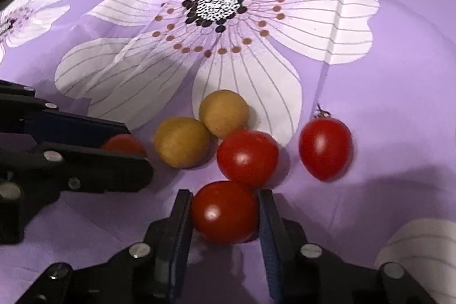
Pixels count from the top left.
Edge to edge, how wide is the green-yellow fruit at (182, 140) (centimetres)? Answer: Around 2.9cm, I'd say.
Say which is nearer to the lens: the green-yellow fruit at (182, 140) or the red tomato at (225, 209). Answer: That's the red tomato.
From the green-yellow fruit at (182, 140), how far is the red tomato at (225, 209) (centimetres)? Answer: Around 4.2cm, point to point.
